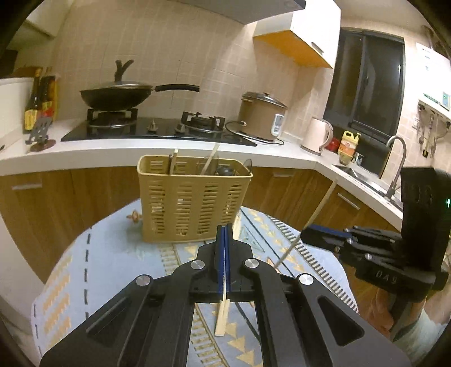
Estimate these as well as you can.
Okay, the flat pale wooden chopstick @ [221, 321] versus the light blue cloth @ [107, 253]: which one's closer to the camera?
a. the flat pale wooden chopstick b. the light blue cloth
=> a. the flat pale wooden chopstick
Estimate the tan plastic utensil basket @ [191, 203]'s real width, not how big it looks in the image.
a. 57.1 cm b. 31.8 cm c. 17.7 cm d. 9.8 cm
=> c. 17.7 cm
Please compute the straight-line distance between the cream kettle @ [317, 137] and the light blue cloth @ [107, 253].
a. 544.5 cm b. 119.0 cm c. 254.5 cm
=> b. 119.0 cm
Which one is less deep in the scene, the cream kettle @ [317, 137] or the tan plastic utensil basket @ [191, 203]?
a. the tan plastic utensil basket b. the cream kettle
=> a. the tan plastic utensil basket
